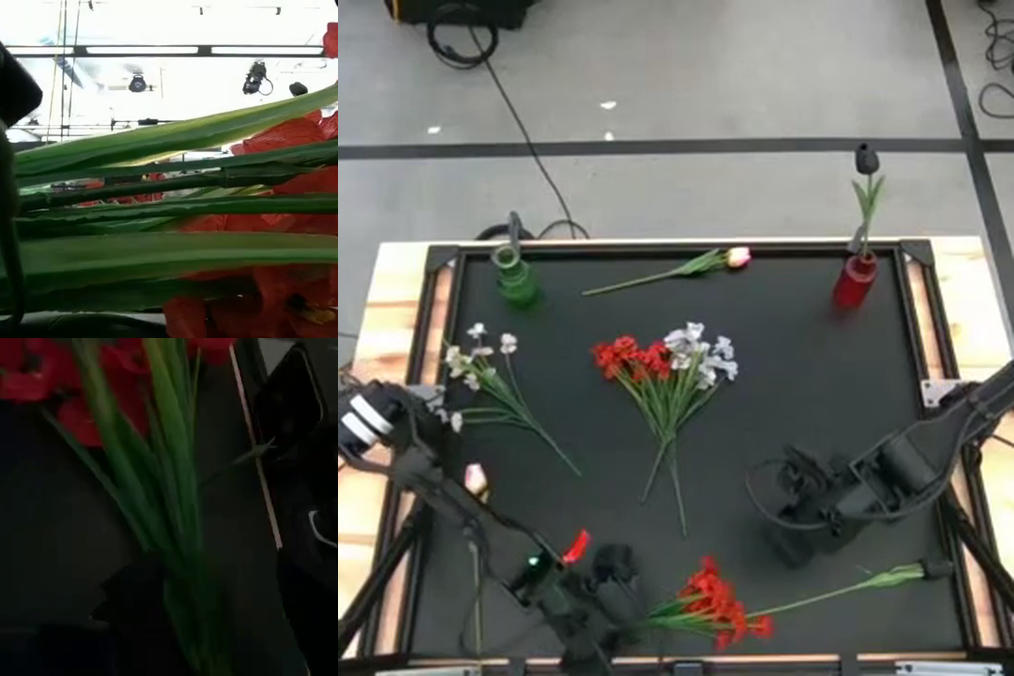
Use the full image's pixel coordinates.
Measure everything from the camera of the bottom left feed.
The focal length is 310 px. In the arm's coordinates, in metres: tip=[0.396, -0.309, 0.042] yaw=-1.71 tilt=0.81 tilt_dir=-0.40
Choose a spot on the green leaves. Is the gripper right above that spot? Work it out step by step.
Green leaves: at (164, 507)
Where the gripper would land: (208, 572)
Offset right in the picture ≈ -0.020 m
Offset up in the picture ≈ 0.026 m
Picture right, in the arm's axes = (cos(yaw), sin(yaw)) = (cos(-1.71), sin(-1.71)) = (-0.139, -0.990)
Picture up, in the arm's axes = (-sin(yaw), cos(yaw)) = (0.990, -0.139)
Move = offset right × picture right + offset up × picture up = -0.020 × (-0.139, -0.990) + 0.026 × (0.990, -0.139) = (0.029, 0.016) m
New position = tip + move = (0.396, -0.309) + (0.029, 0.016) = (0.425, -0.293) m
Length of the move = √(0.029² + 0.016²) = 0.033 m
Lined up (within 0.02 m)? 0.033 ≥ 0.02, so no
